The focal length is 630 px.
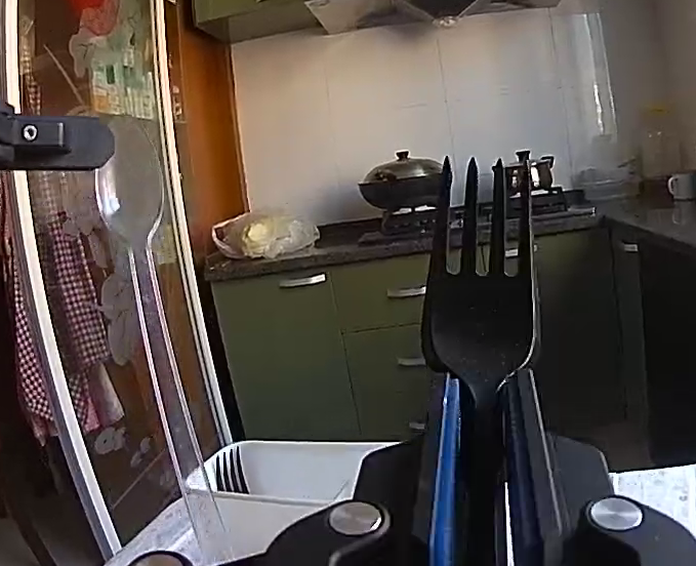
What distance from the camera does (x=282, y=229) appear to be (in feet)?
6.806

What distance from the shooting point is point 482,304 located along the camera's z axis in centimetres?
13.5

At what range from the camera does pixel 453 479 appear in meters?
0.095

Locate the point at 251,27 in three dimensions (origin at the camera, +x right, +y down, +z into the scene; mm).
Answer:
(-393, -951, 2245)

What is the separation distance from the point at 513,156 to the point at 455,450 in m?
2.402

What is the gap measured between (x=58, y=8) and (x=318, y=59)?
1.286 meters

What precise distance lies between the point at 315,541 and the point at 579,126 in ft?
8.168

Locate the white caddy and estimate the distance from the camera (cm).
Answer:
(262, 475), 36.0 cm

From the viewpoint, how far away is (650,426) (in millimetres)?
1651

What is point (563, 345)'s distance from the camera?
190.8cm

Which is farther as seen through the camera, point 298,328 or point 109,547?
point 298,328

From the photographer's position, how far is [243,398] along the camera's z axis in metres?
2.099

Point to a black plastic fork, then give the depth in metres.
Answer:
(480, 316), 0.134 metres

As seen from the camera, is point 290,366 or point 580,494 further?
point 290,366

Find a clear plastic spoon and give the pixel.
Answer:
(134, 183)

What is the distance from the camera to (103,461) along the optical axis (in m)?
1.311

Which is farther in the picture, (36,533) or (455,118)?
(455,118)

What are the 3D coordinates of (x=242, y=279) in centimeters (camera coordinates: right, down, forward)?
(-33.9, -0.9, 200.8)

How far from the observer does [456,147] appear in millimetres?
2384

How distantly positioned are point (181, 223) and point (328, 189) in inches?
28.83
